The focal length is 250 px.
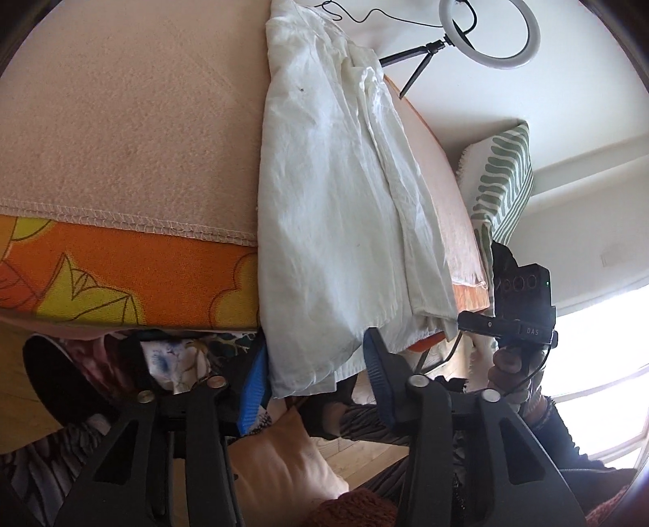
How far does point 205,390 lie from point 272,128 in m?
0.14

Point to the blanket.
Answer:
(122, 122)

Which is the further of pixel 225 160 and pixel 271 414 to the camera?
pixel 271 414

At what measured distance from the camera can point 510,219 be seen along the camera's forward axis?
91.1 centimetres

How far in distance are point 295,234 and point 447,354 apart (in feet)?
4.62

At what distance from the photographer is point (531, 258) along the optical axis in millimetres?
1072

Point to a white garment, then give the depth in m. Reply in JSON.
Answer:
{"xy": [341, 211], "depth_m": 0.152}

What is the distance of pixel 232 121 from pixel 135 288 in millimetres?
107

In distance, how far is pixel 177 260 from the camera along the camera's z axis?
0.288 ft

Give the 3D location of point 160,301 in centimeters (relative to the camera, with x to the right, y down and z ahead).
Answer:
(-5.9, 1.2, 7.9)

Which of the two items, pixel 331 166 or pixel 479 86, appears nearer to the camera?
pixel 331 166

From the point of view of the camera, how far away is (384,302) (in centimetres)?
16.0

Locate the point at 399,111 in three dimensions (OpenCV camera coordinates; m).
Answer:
(0.165, -0.327, 0.422)

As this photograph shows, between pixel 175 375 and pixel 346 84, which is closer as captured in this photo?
pixel 346 84

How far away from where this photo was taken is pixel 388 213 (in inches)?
7.94

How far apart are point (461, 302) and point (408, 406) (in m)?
0.34

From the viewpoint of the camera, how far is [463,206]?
64.9cm

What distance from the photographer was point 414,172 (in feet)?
0.88

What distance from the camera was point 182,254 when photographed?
90 millimetres
